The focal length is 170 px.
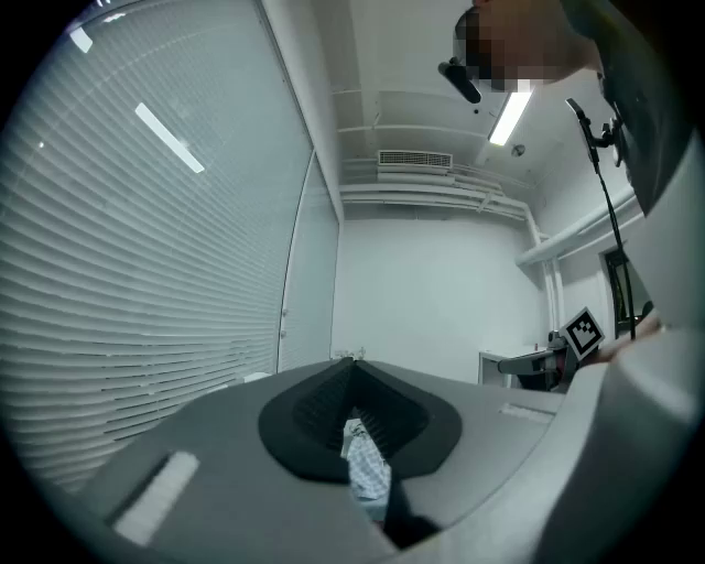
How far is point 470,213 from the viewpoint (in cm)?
234.1

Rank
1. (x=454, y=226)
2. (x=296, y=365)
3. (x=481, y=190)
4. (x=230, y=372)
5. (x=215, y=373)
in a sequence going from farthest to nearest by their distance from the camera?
(x=454, y=226) > (x=481, y=190) > (x=296, y=365) > (x=230, y=372) > (x=215, y=373)

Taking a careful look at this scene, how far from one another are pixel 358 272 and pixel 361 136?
6.075 feet

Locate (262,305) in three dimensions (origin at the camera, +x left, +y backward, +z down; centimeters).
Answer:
(39.2, -67.2, 11.5)

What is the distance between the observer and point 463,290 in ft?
6.623

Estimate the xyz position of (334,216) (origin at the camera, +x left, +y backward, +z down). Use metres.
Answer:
(0.213, -1.894, -0.750)

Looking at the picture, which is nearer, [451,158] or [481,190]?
[451,158]

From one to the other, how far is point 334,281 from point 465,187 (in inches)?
84.64

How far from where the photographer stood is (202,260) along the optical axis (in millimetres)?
385

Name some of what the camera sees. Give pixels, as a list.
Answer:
- garment [367, 468]

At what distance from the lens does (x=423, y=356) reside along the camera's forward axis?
1.859m

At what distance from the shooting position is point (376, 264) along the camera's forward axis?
220.8 centimetres

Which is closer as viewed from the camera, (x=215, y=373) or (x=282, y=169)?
(x=215, y=373)

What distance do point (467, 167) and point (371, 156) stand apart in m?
1.364

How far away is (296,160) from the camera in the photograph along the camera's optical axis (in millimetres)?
888

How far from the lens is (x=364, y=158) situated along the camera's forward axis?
2.046m

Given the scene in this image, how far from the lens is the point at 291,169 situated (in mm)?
839

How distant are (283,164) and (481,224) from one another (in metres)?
2.944
